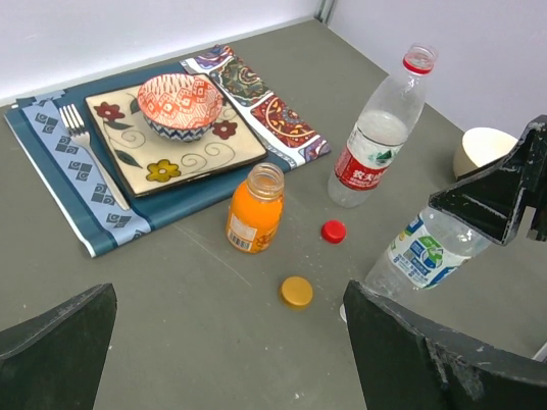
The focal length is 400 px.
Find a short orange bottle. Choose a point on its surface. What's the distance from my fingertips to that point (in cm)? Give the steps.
Where the fingertips would meet: at (228, 292), depth: about 14.9 cm
Short orange bottle: at (257, 200), depth: about 43.6 cm
Forward = object depth - fingertip depth = 43.6 - 14.9 = 28.7 cm
Right of the fingertips: about 3.4 cm
Down from the fingertips: about -6.4 cm
Straight-line distance = sqrt(forward^2 + right^2 + down^2) = sqrt(28.7^2 + 3.4^2 + (-6.4)^2) = 29.6 cm
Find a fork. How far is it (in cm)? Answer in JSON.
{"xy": [71, 118], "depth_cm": 57.9}
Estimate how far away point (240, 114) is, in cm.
61.7
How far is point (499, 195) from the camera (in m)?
0.32
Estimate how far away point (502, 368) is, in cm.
7.1
